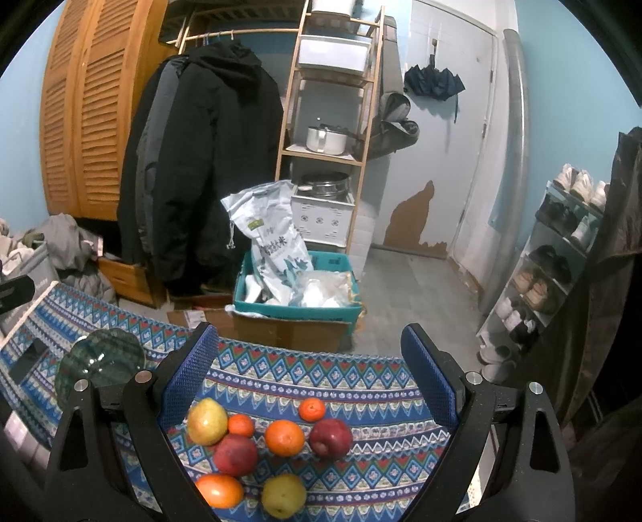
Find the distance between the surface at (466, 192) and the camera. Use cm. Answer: approx. 155.7 cm
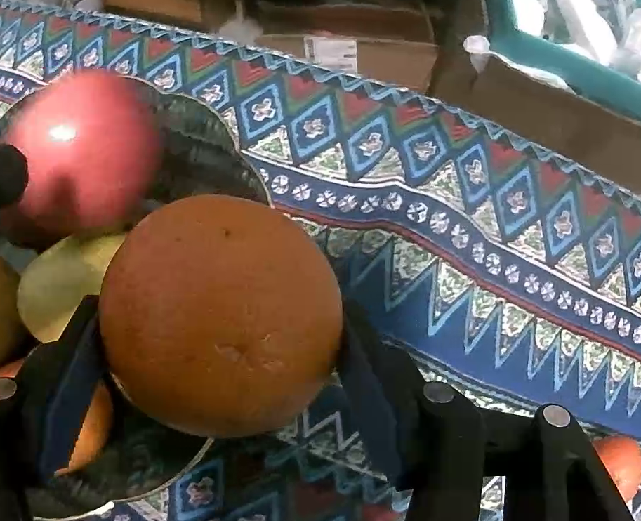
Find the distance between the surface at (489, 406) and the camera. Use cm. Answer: approx. 21.2 cm
